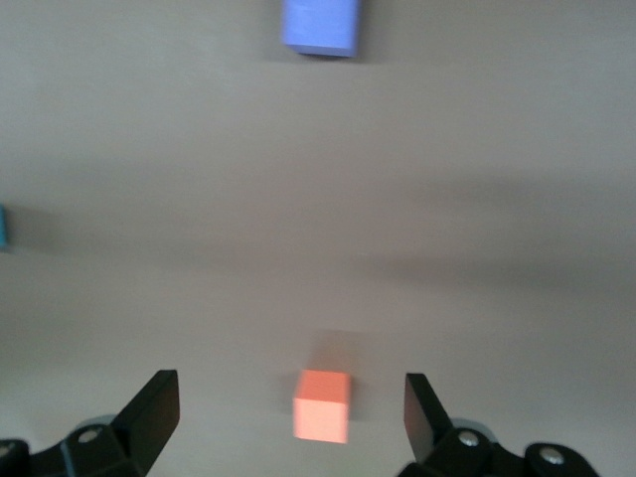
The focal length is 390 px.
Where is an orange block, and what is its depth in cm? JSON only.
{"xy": [323, 392], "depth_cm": 48.7}
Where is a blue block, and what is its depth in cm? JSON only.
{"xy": [319, 27], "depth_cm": 33.1}
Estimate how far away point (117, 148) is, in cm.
45.4
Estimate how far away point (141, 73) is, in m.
0.421
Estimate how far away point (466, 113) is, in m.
0.395
